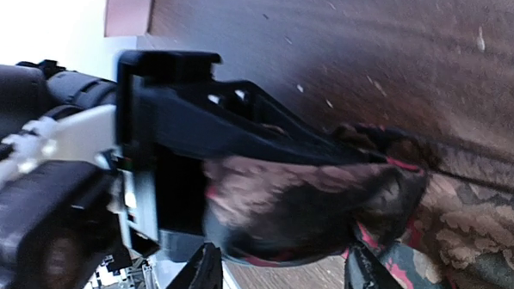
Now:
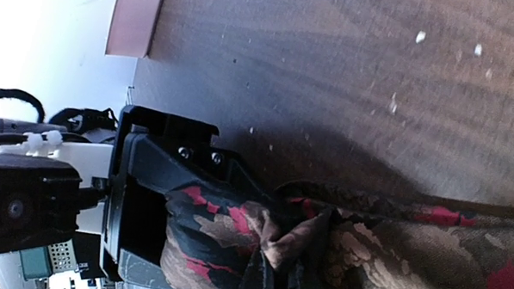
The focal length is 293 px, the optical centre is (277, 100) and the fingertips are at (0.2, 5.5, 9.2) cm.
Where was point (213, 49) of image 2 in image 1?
[233, 9]
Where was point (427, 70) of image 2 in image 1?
out of view
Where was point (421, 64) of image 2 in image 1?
out of view
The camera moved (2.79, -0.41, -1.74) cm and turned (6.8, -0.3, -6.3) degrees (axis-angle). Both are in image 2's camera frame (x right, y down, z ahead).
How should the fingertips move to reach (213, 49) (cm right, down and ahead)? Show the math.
In image 1: (233, 9)
Lens distortion: small
Without the rotation = (233, 9) rotated by (-6.8, 0.3, 6.3) degrees = (244, 42)
Shift in x = 244 - 213 = 31 px
Pixels from centre = 244 - 277 = -33 px
Depth = (focal length · move right - pixels from centre · move ahead) / shift = (293 · 2.79 - (-33) · (-1.74)) / 31 = (817.47 - 57.42) / 31 = 760.05 / 31 = 24.5 cm
Right of the camera ≈ -5.5 cm
Down from the camera ≈ -4.4 cm
From the fingertips = (right, down, depth) - fingertips = (-5.5, -4.4, 24.5) - (0.2, 5.5, 9.2) = (-5.7, -9.9, 15.3) cm
Would closing now pinch that exact spot? no
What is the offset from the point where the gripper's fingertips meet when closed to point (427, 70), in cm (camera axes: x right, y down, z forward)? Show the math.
In image 1: out of view, so can't triangulate
Depth ≈ 8.6 cm
Right of the camera ≈ 4.9 cm
Down from the camera ≈ -1.0 cm
From the fingertips = (right, down, depth) - fingertips = (4.9, -1.0, 8.6) - (0.2, 5.5, 9.2) = (4.7, -6.5, -0.6) cm
Would closing now pinch that exact spot? no
